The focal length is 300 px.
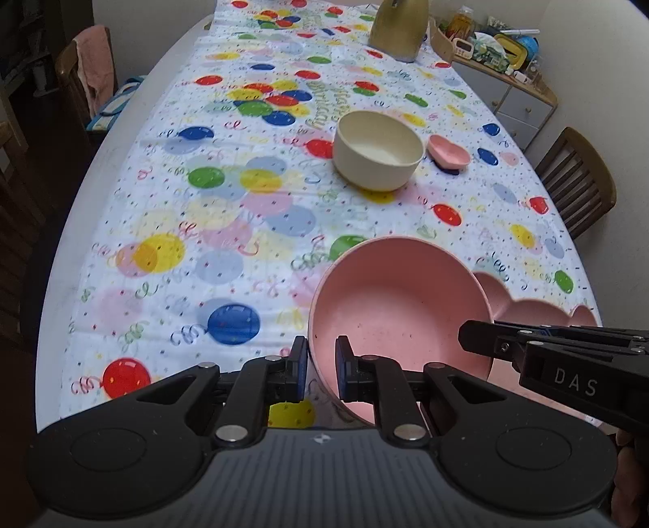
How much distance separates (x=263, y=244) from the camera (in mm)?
292

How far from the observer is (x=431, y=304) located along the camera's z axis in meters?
0.191

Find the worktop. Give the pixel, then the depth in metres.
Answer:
(121, 134), 0.339 metres

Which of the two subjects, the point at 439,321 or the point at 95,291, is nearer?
the point at 439,321

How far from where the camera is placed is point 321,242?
30.4 centimetres

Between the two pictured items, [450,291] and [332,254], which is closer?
[450,291]

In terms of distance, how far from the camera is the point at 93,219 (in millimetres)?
268

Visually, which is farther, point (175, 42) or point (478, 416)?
point (175, 42)

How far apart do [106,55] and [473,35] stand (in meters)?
1.291

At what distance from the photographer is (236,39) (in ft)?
1.701

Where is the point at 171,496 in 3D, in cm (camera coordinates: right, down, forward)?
(-2.7, 4.0, 3.8)

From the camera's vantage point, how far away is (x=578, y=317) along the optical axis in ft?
0.839

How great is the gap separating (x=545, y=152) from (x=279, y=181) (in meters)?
1.269

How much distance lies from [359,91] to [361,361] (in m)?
0.518

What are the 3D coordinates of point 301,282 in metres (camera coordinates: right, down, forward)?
(-0.018, 0.010, 0.280)

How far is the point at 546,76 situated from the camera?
0.835 m

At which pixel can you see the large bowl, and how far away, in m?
(400,308), 0.195 m

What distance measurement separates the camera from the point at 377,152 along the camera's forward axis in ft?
1.262
